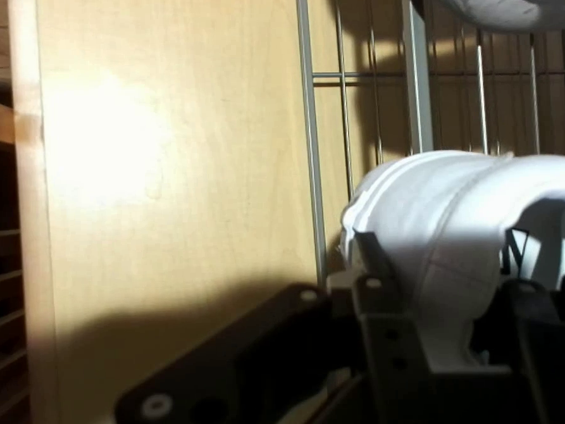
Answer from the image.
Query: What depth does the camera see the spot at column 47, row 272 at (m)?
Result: 0.400
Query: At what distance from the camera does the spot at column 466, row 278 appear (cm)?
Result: 11.9
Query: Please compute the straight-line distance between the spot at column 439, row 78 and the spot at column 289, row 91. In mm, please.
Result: 157
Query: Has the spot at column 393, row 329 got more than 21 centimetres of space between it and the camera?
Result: No.
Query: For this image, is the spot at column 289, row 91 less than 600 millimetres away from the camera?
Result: Yes.
